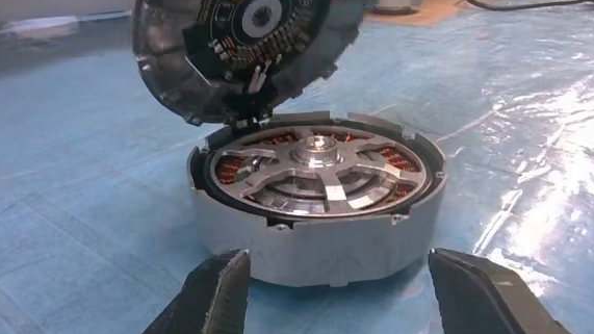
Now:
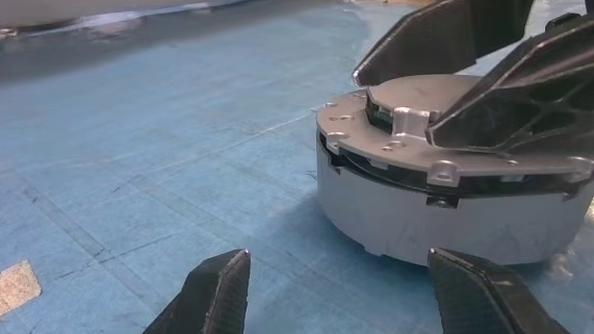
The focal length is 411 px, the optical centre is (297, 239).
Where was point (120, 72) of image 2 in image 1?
[40, 83]
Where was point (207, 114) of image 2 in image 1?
[119, 129]
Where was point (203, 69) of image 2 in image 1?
[127, 81]
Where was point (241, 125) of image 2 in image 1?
[151, 140]
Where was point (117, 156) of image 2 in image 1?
[16, 173]
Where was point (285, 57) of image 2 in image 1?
hidden
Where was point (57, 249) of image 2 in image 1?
out of view
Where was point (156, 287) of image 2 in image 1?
[25, 309]
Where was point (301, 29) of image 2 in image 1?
hidden
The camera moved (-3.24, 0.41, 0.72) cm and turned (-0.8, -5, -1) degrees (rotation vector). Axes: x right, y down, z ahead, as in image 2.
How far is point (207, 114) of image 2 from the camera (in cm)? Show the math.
In image 1: (119, 129)
Lens distortion: small
With the camera's turn undone = (119, 129) rotated by (0.8, 5, 1) degrees = (161, 124)
Disparity in x = 161 - 207 = -46 px
Pixels from centre = 161 - 297 = -136 px
Depth = (focal length × move right - pixels from centre × move ahead) / disparity = (411 × (-3.24) - (-136) × 0.72) / (-46) = (-1331.64 - (-97.92)) / (-46) = -1233.72 / (-46) = 26.8 cm
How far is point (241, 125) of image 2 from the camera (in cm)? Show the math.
In image 1: (151, 140)
Lens distortion: small
With the camera's turn undone = (151, 140) rotated by (0.8, 5, 1) degrees = (192, 134)
Disparity in x = 192 - 241 = -49 px
Pixels from centre = 192 - 297 = -105 px
Depth = (focal length × move right - pixels from centre × move ahead) / disparity = (411 × (-3.24) - (-105) × 0.72) / (-49) = (-1331.64 - (-75.6)) / (-49) = -1256.04 / (-49) = 25.6 cm
